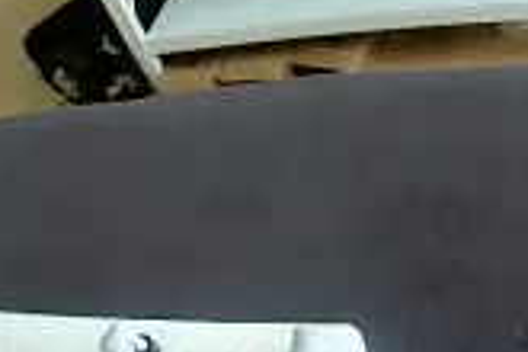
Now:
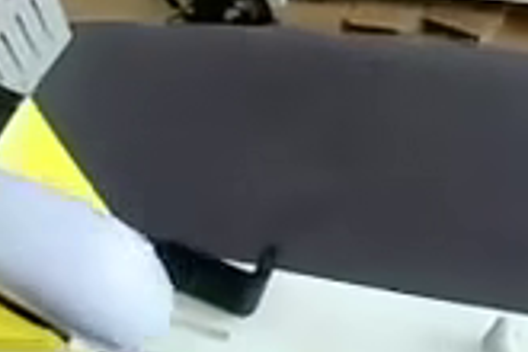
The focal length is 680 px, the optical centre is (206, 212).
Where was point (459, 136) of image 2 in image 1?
[150, 177]
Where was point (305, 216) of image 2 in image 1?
[25, 266]
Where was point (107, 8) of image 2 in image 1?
out of view
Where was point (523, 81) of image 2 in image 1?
[214, 116]
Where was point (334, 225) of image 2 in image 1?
[45, 270]
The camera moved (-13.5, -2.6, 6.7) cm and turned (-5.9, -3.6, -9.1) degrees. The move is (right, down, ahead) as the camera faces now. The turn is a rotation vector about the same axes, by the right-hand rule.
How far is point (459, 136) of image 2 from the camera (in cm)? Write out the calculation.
Same point in image 1: (150, 177)
Lens distortion: too large to triangulate
Estimated depth ≈ 34.1 cm
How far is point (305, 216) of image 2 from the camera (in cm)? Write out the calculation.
Same point in image 1: (25, 266)
Lens distortion: small
Without the rotation = (25, 266) rotated by (5.9, 3.6, 9.1) degrees = (69, 170)
Disparity in x = 69 − 305 = -236 px
Pixels from centre = 69 − 206 = -137 px
Depth = (focal length × move right − pixels from centre × move ahead) / disparity = (680 × (-13.5) − (-137) × 6.7) / (-236) = (-9180 − (-917.9)) / (-236) = -8262.1 / (-236) = 35.0 cm
